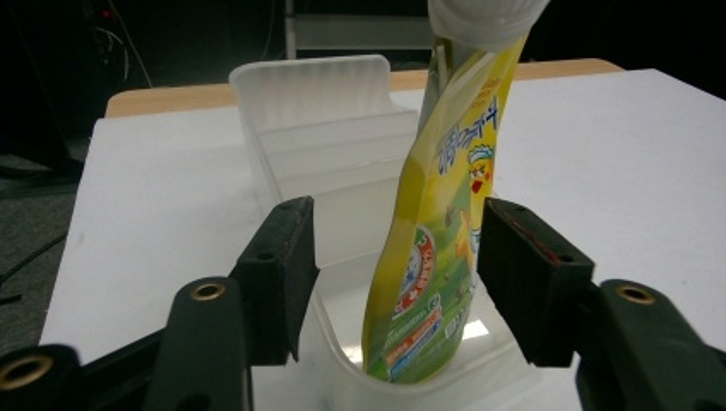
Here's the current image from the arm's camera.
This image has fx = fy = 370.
What's the distance from my viewpoint to the container located at column 317, row 129?
(a) 104 mm
(b) 264 mm
(c) 65 mm
(d) 166 mm
Answer: b
Can you tell if the spot at pixel column 180, row 59 is closer to the camera than the pouch located at column 434, row 257?
(a) Yes
(b) No
Answer: b
How far away does the spot at pixel column 0, row 249 sit from the point where this was shot?
(a) 2003 mm
(b) 1011 mm
(c) 3968 mm
Answer: b
Give the 3D distance separating the pouch located at column 434, row 257 and the spot at pixel column 0, row 249.
(a) 614 mm
(b) 1336 mm
Answer: b
